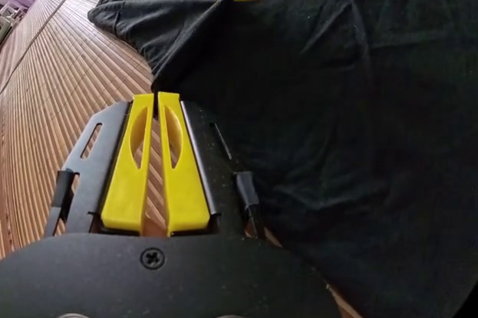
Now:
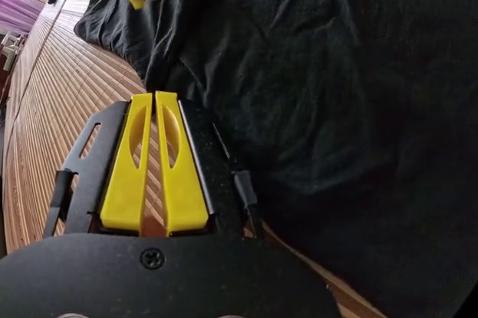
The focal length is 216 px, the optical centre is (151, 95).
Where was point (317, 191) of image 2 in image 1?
[320, 207]
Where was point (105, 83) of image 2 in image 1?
[113, 74]
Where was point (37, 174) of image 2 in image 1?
[21, 153]
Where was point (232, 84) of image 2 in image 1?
[254, 101]
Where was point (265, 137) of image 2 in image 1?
[280, 154]
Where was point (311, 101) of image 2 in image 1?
[324, 129]
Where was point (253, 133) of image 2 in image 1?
[269, 149]
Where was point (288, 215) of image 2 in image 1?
[291, 226]
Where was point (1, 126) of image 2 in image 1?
out of view
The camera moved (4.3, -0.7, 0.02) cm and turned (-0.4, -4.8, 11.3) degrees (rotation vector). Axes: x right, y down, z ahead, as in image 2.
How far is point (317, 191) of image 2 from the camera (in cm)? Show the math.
Same point in image 1: (320, 207)
Lens distortion: too large to triangulate
Depth ≈ 11.0 cm
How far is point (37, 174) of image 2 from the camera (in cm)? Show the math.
Same point in image 1: (21, 153)
Lens distortion: too large to triangulate
Depth ≈ 48.0 cm
